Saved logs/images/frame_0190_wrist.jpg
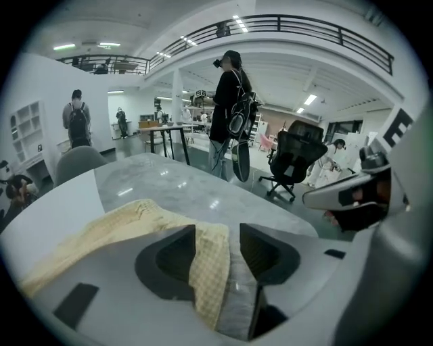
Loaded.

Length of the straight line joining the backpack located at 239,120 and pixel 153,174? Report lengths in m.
~0.775 metres
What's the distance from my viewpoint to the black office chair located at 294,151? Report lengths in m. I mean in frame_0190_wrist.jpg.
~0.956 metres
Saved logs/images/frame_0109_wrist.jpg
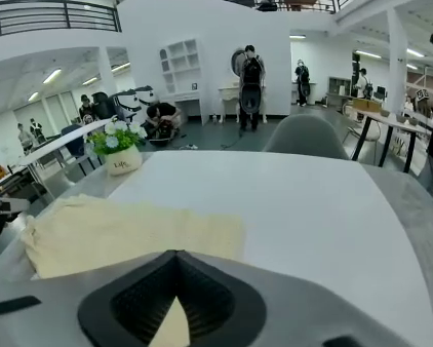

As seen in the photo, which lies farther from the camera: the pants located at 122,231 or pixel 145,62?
pixel 145,62
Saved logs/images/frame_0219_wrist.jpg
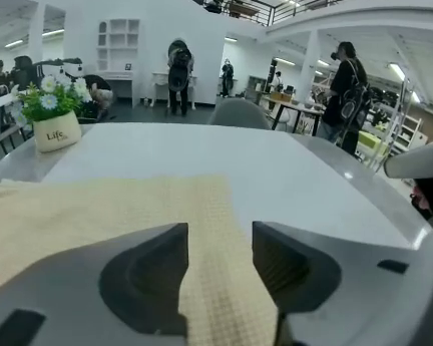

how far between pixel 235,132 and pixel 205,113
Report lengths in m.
~2.963 metres
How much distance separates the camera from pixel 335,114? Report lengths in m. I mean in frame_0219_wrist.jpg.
~0.996 metres
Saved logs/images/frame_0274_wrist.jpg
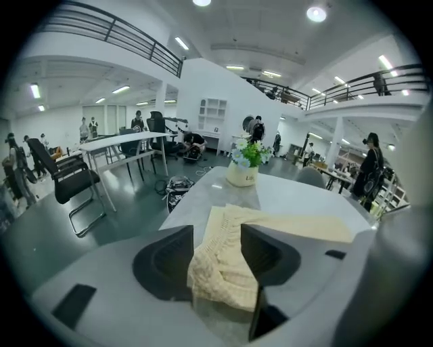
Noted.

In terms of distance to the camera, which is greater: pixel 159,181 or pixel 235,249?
pixel 159,181
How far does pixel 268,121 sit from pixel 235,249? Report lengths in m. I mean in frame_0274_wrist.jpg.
~4.098 metres
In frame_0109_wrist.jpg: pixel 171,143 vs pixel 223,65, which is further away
pixel 223,65
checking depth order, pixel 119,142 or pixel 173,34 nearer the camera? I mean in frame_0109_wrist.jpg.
pixel 119,142
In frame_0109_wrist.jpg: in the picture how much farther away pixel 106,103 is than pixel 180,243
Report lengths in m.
~1.677 metres
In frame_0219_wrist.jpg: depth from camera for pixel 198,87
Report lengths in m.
~3.376 metres
